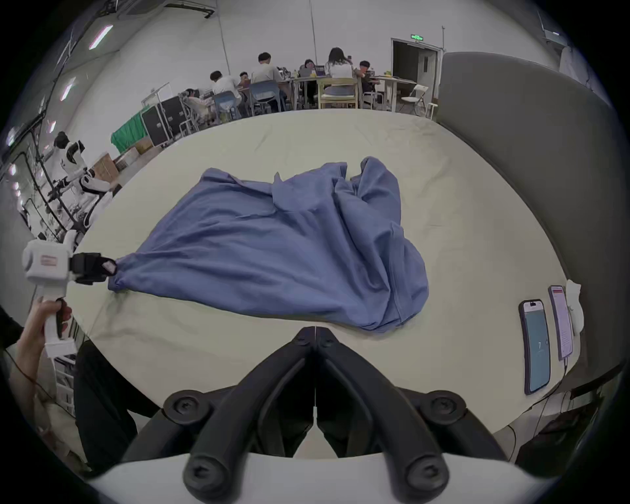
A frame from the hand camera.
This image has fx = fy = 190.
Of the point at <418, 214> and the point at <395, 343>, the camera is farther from the point at <418, 214>.
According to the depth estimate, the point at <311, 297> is 22 cm from the camera.
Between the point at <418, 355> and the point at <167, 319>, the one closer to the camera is the point at <418, 355>.
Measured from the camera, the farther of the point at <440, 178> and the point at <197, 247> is the point at <440, 178>.
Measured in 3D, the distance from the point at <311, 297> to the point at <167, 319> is 23 cm.
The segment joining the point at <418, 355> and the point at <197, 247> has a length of 38 cm.
